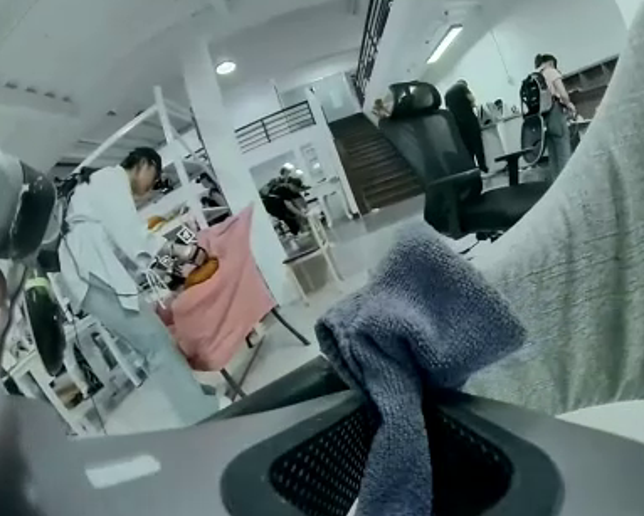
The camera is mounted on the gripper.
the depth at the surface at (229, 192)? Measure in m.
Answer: 2.14 meters.
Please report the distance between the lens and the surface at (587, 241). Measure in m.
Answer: The camera is 0.08 meters from the surface at (587, 241).
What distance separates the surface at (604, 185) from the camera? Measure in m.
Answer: Roughly 0.07 meters from the viewpoint.
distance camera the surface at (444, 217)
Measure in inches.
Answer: The depth is 39 inches.
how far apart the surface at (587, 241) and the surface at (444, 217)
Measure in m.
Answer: Around 1.00 meters.
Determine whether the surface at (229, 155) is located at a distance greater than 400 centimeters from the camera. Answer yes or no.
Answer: No
